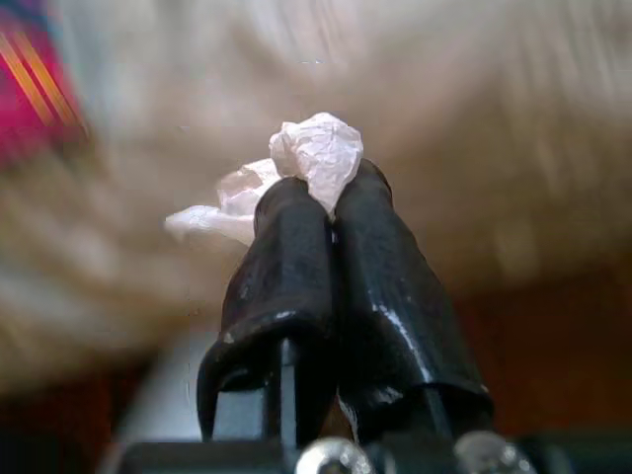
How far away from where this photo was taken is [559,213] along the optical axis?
15.1 cm

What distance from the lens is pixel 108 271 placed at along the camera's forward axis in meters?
0.156

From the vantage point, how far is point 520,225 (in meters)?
0.153

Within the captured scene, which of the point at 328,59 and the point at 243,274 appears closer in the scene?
the point at 243,274

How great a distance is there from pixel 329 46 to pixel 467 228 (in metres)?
0.086

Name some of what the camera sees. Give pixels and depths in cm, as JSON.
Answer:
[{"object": "small crumpled white tissue", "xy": [307, 149], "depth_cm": 10.9}]

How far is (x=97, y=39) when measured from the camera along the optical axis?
151 millimetres

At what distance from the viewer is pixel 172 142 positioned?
0.149 meters

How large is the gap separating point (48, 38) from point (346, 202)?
0.486ft

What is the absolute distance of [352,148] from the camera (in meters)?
0.114

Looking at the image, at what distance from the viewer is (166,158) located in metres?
0.149

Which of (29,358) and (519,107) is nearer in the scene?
(519,107)

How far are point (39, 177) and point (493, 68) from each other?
0.562 feet

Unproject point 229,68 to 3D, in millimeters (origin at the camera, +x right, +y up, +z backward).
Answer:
(-32, 63, -151)

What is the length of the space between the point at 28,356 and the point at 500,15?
230mm

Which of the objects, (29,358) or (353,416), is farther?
(29,358)

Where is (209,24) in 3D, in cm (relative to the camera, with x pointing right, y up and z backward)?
(-4.0, 8.2, -15.4)

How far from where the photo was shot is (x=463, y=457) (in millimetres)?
51
